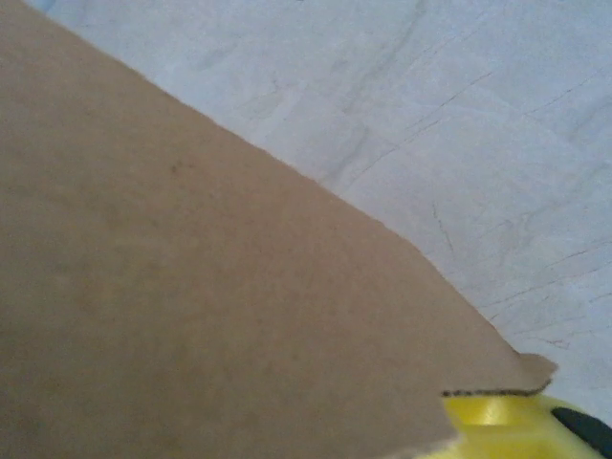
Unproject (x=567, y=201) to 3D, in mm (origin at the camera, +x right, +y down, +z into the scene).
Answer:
(152, -17, 213)

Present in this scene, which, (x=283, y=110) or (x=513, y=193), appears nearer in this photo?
(x=513, y=193)

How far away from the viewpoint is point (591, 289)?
0.692 feet

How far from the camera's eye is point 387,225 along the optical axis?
262mm

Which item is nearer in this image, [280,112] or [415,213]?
[415,213]

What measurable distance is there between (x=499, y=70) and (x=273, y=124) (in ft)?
0.524

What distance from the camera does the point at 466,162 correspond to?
23.6 cm

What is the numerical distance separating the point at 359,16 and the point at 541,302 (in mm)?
222

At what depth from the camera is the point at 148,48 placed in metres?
0.355

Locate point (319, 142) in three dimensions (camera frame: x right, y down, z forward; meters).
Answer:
(0.014, -0.066, 0.281)

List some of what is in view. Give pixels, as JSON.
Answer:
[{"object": "cardboard", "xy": [191, 287]}]

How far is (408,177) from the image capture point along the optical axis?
0.253m

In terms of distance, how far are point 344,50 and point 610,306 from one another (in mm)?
230

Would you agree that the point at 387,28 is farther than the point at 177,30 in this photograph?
No

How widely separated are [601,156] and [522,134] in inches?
1.62

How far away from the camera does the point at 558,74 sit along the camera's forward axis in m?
0.210

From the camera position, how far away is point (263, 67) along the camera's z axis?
29.9cm

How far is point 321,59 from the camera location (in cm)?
27.5
